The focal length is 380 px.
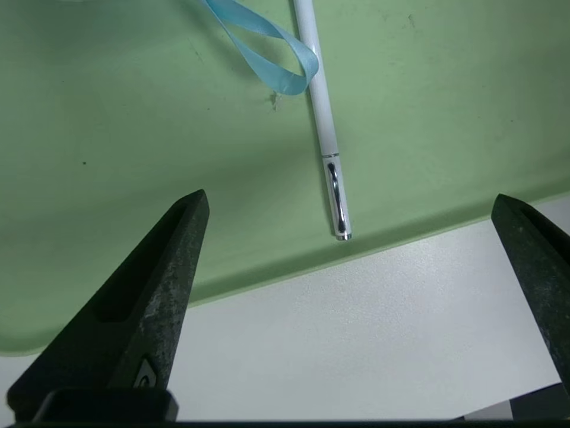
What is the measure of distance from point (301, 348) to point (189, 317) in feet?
0.23

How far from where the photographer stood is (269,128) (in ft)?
0.67

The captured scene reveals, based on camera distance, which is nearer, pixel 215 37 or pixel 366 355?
pixel 215 37

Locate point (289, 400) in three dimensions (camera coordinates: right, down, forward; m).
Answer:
(0.003, 0.118, 0.242)

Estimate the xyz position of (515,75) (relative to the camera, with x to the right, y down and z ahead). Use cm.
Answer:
(13.1, -7.9, 20.5)

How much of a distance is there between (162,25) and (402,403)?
0.26m

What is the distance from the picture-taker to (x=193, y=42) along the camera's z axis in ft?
0.64

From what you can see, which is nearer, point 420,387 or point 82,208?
point 82,208

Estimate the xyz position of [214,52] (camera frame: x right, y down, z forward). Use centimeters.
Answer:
(-3.5, -8.0, 19.5)

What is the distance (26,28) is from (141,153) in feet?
0.24

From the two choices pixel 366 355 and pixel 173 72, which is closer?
pixel 173 72

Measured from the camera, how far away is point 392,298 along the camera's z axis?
0.757 ft

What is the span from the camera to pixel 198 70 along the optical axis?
0.20 meters

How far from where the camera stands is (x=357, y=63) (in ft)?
0.65

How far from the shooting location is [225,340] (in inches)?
9.06

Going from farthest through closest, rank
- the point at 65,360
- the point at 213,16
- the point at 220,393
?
the point at 220,393 → the point at 213,16 → the point at 65,360

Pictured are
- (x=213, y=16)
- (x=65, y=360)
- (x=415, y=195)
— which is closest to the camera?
(x=65, y=360)

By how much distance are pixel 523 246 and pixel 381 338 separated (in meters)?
0.15

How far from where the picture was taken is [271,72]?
0.537ft

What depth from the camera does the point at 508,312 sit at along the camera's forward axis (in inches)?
9.40

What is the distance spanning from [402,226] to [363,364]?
3.66 inches

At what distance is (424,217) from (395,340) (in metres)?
0.08

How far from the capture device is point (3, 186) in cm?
20.4
